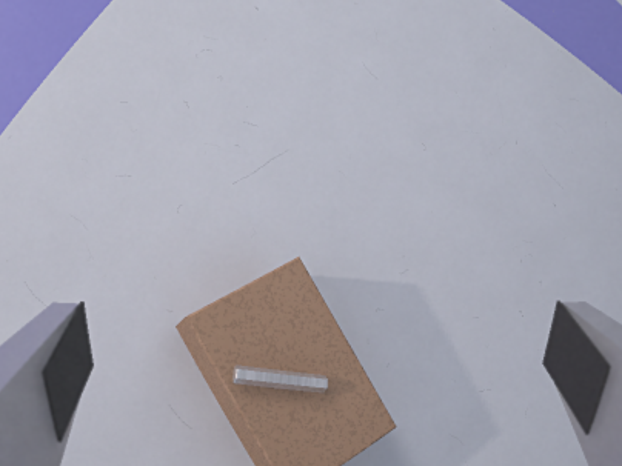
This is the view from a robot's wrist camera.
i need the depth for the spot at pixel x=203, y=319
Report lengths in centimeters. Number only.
20.3
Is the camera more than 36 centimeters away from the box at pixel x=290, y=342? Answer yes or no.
No.
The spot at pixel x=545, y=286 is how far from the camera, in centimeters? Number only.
28.7
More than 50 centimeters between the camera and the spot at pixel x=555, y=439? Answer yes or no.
No.
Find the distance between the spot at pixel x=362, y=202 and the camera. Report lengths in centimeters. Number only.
26.6
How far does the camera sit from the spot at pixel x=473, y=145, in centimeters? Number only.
29.5
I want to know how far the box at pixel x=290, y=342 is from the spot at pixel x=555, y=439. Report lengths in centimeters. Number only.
14.5
